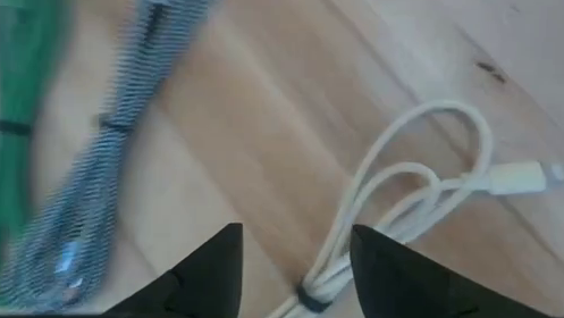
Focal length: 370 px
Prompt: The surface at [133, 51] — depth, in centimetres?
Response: Roughly 15.2 centimetres from the viewpoint.

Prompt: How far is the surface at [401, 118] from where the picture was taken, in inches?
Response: The camera is 5.2 inches from the surface at [401, 118].

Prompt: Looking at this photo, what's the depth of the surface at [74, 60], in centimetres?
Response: Approximately 16.2 centimetres.

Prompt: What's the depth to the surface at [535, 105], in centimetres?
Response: The depth is 12.4 centimetres.

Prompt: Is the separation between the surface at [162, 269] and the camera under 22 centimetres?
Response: Yes.

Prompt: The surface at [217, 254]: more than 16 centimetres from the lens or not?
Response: No.

